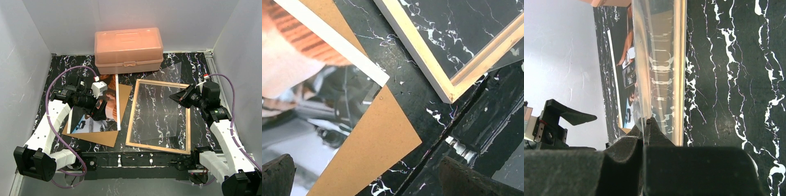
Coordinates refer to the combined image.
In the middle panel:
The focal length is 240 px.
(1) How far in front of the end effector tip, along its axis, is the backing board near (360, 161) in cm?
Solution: 9.0
